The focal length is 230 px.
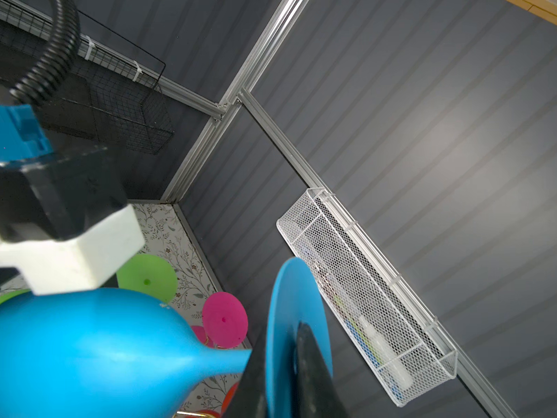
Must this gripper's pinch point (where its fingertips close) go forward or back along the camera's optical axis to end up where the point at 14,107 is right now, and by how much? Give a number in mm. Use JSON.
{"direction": "back", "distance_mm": 17}

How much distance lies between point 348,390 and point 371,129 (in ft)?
1.943

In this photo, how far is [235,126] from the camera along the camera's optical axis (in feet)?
2.572

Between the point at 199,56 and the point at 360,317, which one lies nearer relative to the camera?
the point at 360,317

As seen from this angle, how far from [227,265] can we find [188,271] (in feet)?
0.399

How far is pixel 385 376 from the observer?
0.411 m

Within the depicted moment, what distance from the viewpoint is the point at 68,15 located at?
109mm

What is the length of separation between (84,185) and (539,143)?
608 millimetres

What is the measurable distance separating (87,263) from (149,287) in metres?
0.253

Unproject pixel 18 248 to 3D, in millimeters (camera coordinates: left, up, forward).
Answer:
(87, -12, 82)

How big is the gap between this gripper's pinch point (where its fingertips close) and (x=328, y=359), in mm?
51

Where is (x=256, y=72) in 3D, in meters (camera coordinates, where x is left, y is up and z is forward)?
(0.068, 0.397, 0.720)

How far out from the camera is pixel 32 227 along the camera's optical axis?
3.05 inches

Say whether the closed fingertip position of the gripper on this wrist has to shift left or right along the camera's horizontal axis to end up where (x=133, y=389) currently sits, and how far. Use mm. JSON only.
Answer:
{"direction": "left", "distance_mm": 61}

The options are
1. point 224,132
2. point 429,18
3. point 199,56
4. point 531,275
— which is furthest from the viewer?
point 224,132

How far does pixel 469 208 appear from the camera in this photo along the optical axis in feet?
1.442

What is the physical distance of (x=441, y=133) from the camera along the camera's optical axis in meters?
0.464

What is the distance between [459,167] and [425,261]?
0.191 metres

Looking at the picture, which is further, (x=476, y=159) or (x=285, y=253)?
(x=285, y=253)

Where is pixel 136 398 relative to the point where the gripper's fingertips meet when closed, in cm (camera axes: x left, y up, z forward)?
(6.0, -2.5, 0.5)

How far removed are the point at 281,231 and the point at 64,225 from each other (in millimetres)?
462

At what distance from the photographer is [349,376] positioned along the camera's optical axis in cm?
57.2

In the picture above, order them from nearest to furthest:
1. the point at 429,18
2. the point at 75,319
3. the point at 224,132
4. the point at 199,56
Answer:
the point at 75,319 → the point at 429,18 → the point at 199,56 → the point at 224,132

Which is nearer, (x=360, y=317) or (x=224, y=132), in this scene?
(x=360, y=317)

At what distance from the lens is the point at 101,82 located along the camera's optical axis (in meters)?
0.528

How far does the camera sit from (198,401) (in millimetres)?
530

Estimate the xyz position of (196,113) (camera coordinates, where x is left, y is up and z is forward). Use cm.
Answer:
(25.6, 28.2, 73.7)
